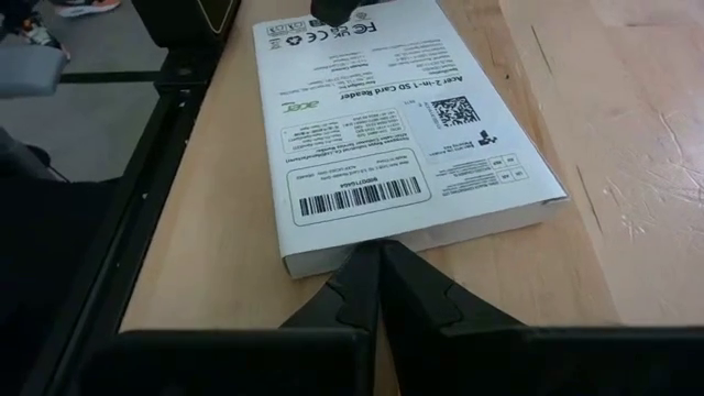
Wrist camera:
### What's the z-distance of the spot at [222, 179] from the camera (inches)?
5.1

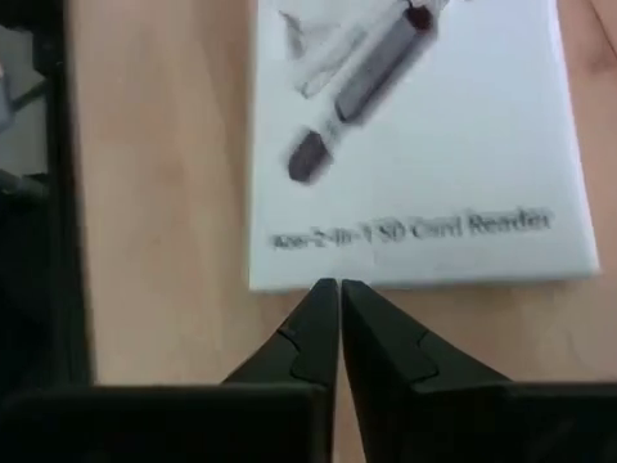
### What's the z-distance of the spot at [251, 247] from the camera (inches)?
4.8

